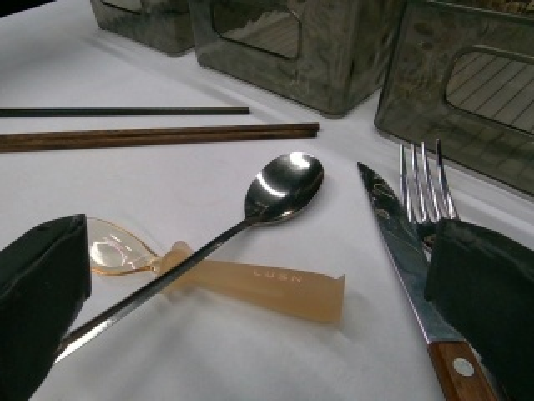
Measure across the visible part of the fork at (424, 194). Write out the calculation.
Actual size: about 2.4 cm
Endpoints: (402, 200), (447, 189)
Size in pixels = sqrt((447 - 402)^2 + (200 - 189)^2) = 46 px
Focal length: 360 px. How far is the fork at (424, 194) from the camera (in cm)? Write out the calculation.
Depth = focal length * actual size / size in pixels = 360 * 2.4 / 46 = 18.8 cm
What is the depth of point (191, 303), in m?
0.16
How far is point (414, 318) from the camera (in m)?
0.14
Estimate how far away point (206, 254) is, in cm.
16.1
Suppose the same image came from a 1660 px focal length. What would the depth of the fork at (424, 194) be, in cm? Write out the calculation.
Depth = focal length * actual size / size in pixels = 1660 * 2.4 / 46 = 86.6 cm
